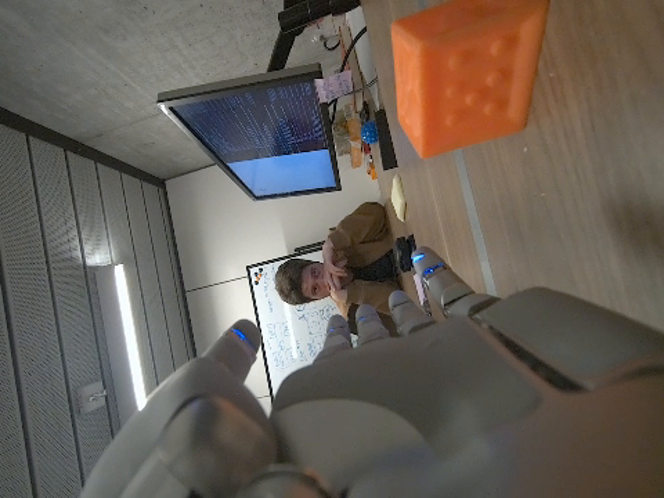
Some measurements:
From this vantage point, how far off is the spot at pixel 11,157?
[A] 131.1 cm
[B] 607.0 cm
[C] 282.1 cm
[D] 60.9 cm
A
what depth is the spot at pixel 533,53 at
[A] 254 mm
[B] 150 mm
B
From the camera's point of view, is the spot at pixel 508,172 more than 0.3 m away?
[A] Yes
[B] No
B
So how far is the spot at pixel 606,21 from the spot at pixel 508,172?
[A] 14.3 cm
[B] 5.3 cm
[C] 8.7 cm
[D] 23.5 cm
C
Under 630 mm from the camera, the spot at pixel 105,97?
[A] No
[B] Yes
A
